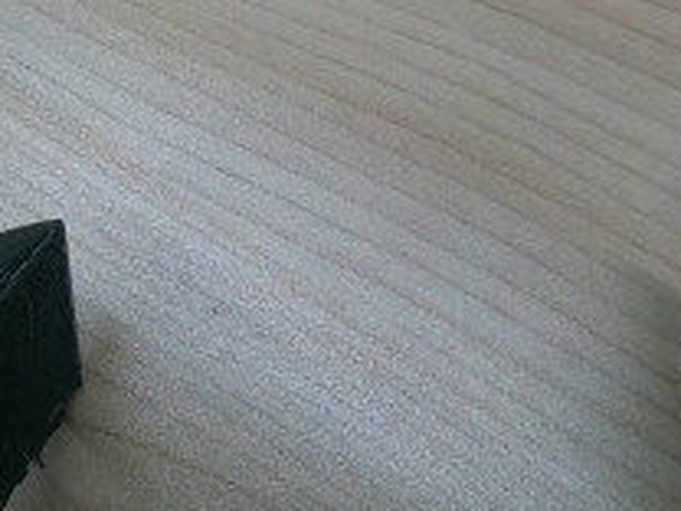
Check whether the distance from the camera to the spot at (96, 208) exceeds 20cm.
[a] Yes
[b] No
[b] No
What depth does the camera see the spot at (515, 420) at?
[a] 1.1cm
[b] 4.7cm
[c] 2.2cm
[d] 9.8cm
[d] 9.8cm
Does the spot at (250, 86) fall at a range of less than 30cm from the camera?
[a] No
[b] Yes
[b] Yes
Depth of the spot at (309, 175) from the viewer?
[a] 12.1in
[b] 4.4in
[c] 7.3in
[b] 4.4in
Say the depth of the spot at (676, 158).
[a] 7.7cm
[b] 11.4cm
[b] 11.4cm
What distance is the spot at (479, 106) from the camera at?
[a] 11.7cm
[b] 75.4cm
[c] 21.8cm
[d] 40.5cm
[a] 11.7cm
